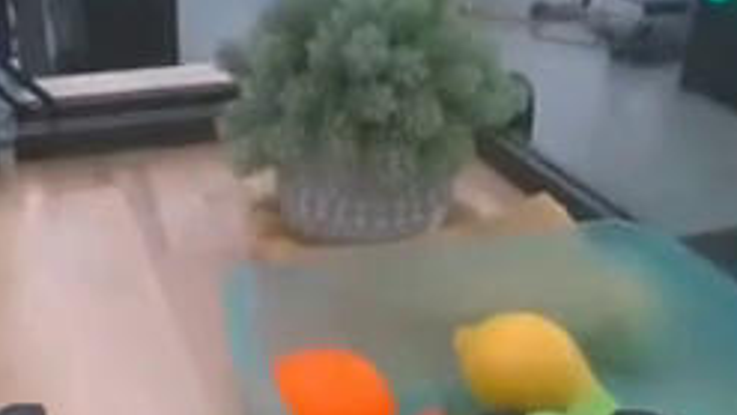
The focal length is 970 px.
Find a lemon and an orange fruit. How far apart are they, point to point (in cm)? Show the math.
Lemon: at (520, 359), depth ≈ 38.1 cm
Orange fruit: at (335, 392), depth ≈ 36.2 cm
Gap in the image plane ≈ 7.6 cm
Depth gap = 38.1 − 36.2 = 1.9 cm
Distance = √(gap in the image plane² + depth gap²) = √(7.6² + 1.9²) = 7.8 cm
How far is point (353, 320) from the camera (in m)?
0.400
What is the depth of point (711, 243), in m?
2.570
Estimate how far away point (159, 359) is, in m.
0.451
